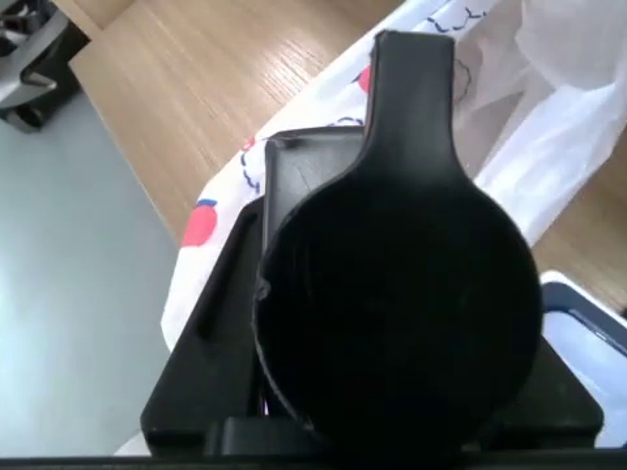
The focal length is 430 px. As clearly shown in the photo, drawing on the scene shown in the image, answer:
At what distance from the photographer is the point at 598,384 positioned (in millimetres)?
228

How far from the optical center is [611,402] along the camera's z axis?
22.3cm

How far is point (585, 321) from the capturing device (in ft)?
0.78

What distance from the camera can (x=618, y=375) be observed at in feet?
0.74
